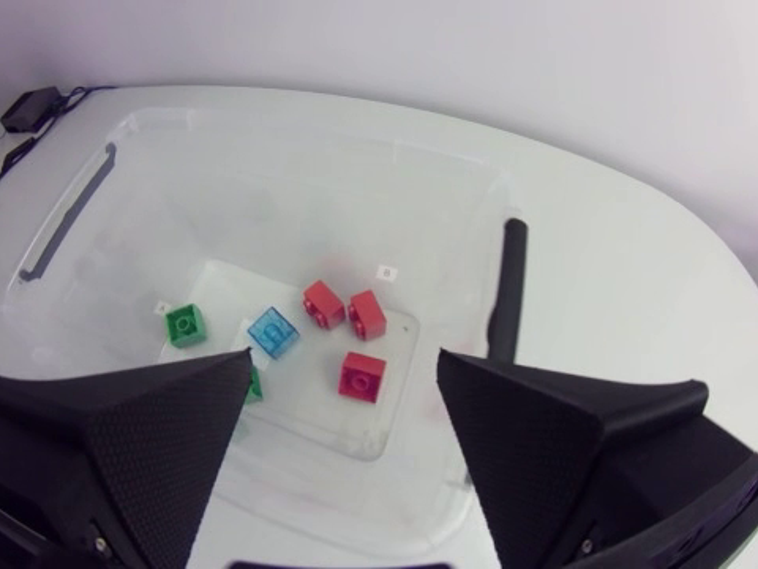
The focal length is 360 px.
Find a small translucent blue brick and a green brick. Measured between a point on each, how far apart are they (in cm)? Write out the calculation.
Small translucent blue brick: pixel (273, 332), depth: about 30.1 cm
Green brick: pixel (185, 323), depth: about 30.8 cm
Offset in the image plane: about 8.8 cm
Depth offset = 30.8 - 30.1 = 0.7 cm
Total distance = sqrt(offset in the image plane^2 + depth offset^2) = sqrt(8.8^2 + 0.7^2) = 8.8 cm
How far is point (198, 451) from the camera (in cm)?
7.1
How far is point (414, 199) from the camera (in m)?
0.212
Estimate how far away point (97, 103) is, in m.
0.580
